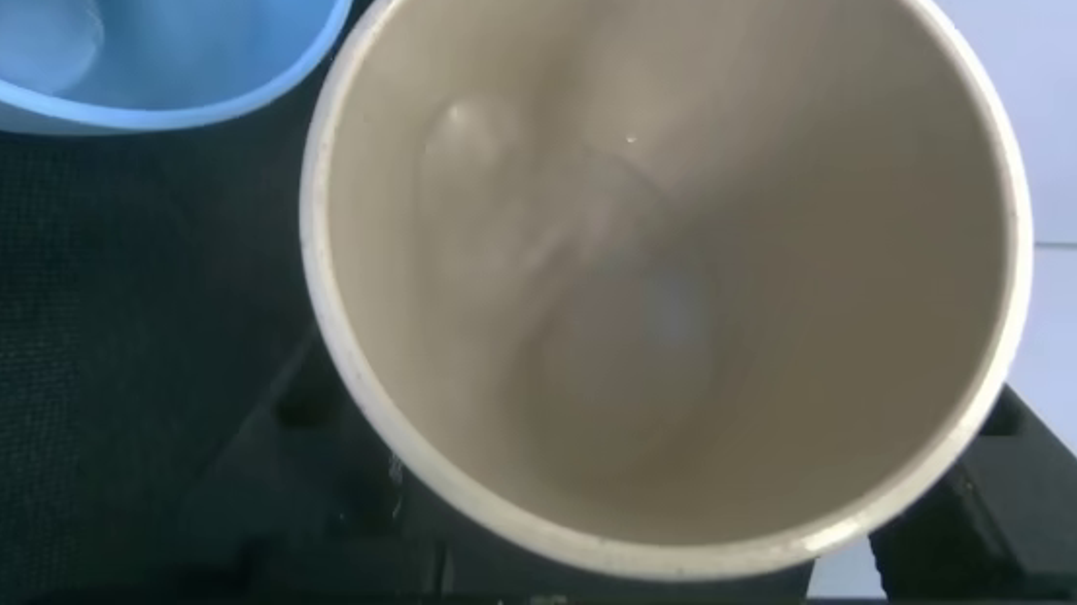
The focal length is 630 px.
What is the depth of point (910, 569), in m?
0.079
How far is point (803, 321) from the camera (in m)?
0.105
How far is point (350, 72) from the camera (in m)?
0.069
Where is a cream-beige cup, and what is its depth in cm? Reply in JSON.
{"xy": [665, 205], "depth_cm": 13.1}
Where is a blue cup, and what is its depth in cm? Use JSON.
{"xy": [156, 12], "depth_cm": 16.7}
